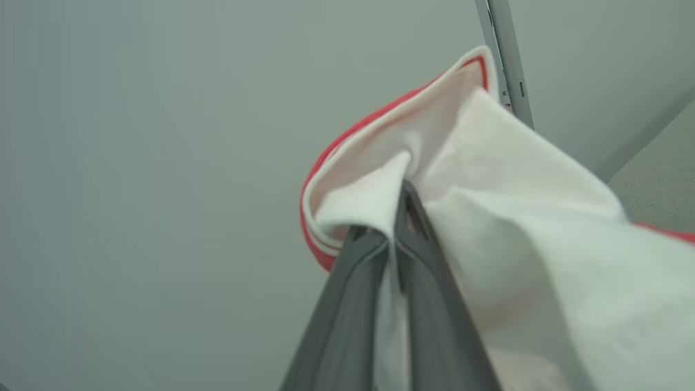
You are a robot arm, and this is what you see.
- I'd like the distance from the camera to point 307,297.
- about 62.8 cm
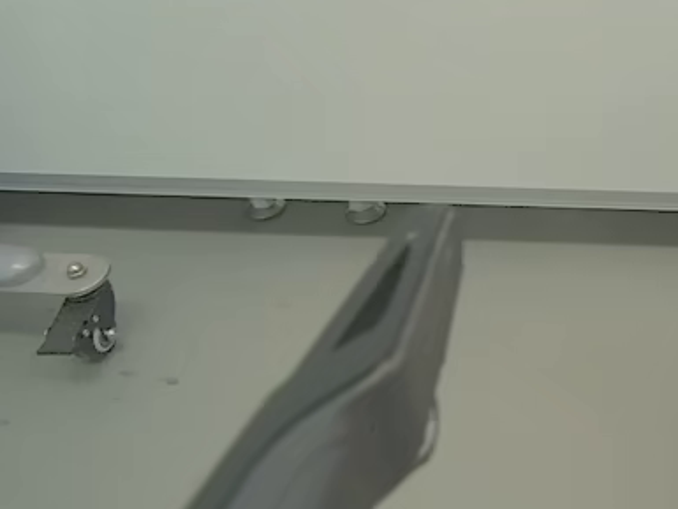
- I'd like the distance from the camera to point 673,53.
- about 62.4 cm
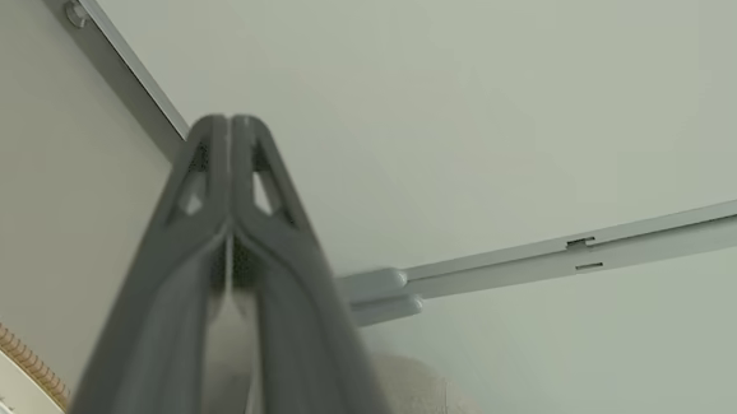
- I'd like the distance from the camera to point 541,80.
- about 75.2 cm
